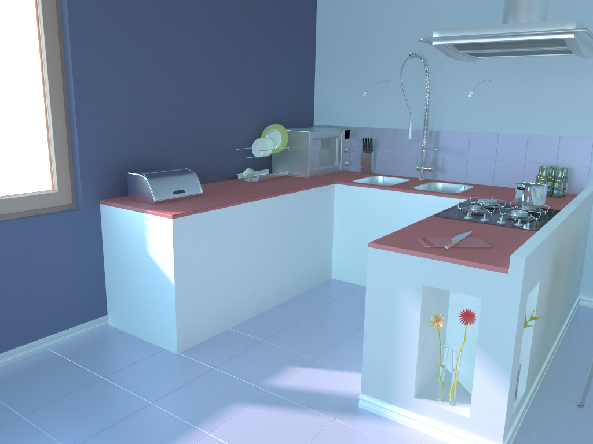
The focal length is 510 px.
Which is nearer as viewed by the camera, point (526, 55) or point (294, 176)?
point (526, 55)

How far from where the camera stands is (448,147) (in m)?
3.82

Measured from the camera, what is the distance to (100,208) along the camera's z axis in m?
2.89

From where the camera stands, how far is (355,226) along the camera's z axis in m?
3.72

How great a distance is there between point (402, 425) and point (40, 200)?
6.78 feet

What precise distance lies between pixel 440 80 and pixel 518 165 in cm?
84

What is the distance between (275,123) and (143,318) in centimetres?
192

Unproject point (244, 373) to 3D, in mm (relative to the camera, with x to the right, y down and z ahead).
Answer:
(-255, 746, 2530)

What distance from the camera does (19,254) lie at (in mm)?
2557

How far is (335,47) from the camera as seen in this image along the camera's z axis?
4237 millimetres

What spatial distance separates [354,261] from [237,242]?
1129mm

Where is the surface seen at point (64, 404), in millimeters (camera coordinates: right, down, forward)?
(-1012, 800, 2241)

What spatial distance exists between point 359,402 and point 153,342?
1205 mm

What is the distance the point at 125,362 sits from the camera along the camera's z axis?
2.61m

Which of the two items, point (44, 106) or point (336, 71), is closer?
point (44, 106)

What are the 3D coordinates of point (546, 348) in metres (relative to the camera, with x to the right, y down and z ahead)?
(1.23, 0.63, 2.54)

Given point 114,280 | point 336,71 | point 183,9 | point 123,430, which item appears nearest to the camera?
point 123,430

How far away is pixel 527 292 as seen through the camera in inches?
74.0

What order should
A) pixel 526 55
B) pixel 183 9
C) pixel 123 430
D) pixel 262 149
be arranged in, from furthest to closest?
pixel 262 149
pixel 183 9
pixel 526 55
pixel 123 430

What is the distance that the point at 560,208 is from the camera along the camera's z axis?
2.90 meters

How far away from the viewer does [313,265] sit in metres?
3.68

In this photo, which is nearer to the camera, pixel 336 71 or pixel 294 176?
pixel 294 176

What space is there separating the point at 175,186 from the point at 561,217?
2008 mm
